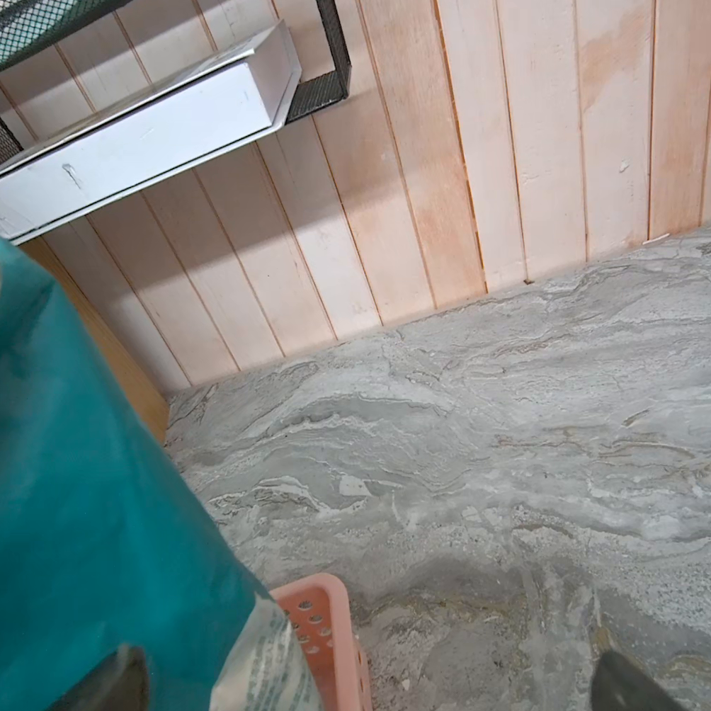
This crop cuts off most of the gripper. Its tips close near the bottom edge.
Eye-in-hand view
- fingers-to-teal bag @ (x=15, y=542) vertical offset, tool frame: up: 2.4 cm
- the pink basket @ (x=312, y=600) lateral displacement from the gripper axis: left: 3.6 cm
- the teal bag @ (x=15, y=542) left or right of hand: left
- forward gap from the gripper tips along the gripper's axis to the teal bag @ (x=15, y=542): 0.9 cm
- camera depth of the pink basket: 28.7 cm
